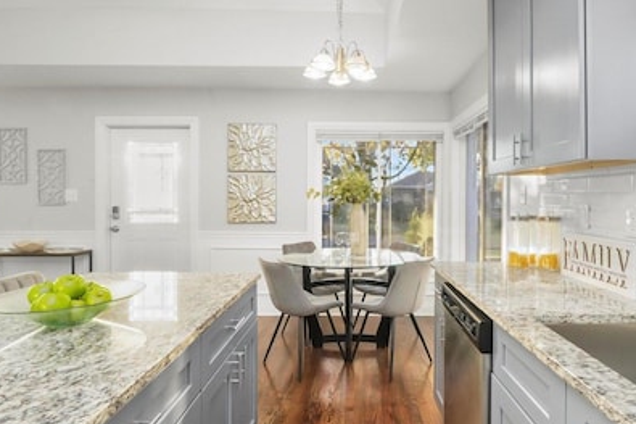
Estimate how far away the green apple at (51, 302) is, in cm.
121.6
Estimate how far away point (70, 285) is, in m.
1.304
